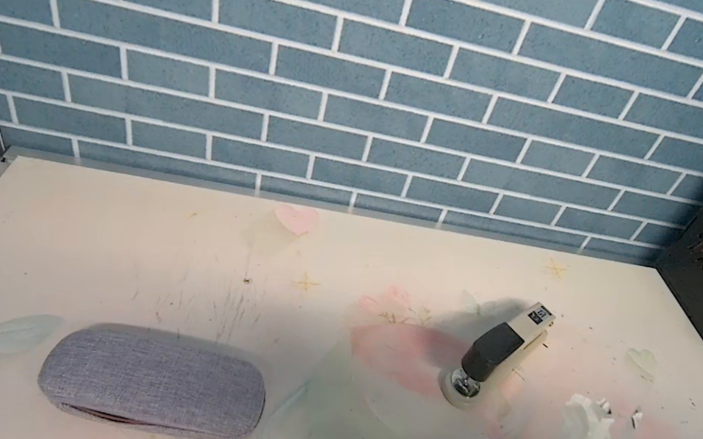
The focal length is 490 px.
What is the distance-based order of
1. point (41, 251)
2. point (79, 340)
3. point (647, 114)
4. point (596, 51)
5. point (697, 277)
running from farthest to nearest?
point (697, 277)
point (647, 114)
point (596, 51)
point (41, 251)
point (79, 340)

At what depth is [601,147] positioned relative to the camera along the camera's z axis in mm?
584

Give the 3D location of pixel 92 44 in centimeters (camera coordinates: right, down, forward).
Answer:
(-26.5, -17.0, 51.1)

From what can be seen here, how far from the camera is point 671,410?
0.507m

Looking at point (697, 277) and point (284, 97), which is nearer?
point (284, 97)

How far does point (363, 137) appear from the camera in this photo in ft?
1.890

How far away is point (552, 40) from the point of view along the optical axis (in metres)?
0.501

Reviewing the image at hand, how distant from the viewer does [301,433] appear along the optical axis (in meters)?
0.407

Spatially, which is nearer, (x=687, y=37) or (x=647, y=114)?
(x=687, y=37)

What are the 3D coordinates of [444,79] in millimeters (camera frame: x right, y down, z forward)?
(102, -143, 529)

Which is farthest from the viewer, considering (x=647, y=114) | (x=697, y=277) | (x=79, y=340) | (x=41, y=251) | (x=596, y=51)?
(x=697, y=277)

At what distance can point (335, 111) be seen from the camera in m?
0.556

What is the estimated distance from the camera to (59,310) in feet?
1.424

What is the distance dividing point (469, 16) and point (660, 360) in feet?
1.362

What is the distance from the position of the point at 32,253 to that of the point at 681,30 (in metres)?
0.669

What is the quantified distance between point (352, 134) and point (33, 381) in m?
0.368

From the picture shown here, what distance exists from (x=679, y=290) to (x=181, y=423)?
24.00 inches

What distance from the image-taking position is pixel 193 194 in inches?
22.25

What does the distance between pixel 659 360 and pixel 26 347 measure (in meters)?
0.624

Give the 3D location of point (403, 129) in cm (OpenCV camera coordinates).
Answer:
(6.1, -9.8, 56.8)

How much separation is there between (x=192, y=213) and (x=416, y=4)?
313 mm

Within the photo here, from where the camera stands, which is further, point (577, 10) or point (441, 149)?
point (441, 149)

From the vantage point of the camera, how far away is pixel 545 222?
0.661m
